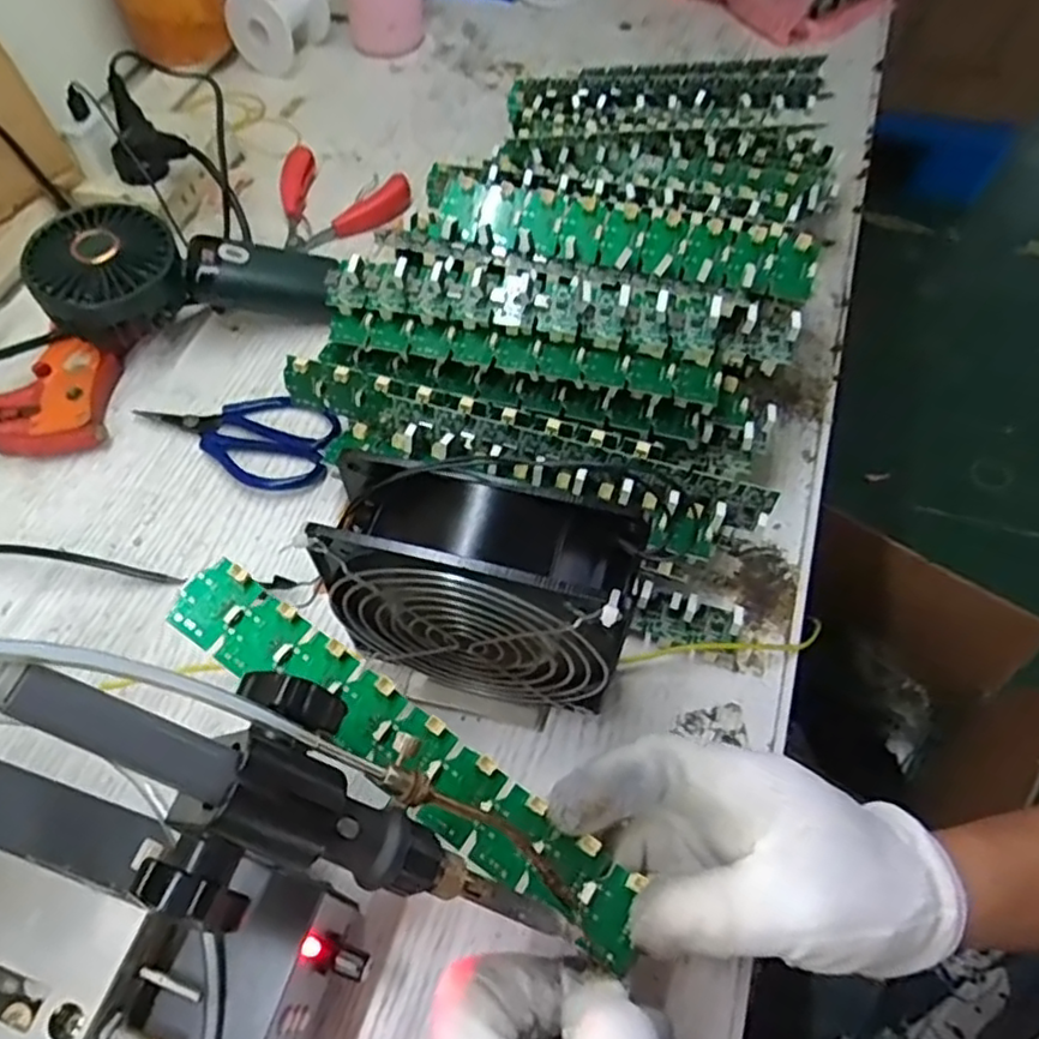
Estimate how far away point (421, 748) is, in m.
0.26
